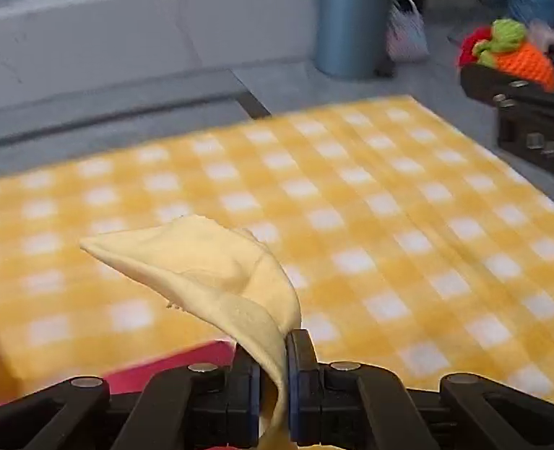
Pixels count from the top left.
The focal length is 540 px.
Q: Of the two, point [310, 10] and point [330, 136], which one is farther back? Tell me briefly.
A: Point [310, 10] is the farther one.
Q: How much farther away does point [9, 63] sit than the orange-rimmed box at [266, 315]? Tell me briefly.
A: This image doesn't seem to have an orange-rimmed box in it.
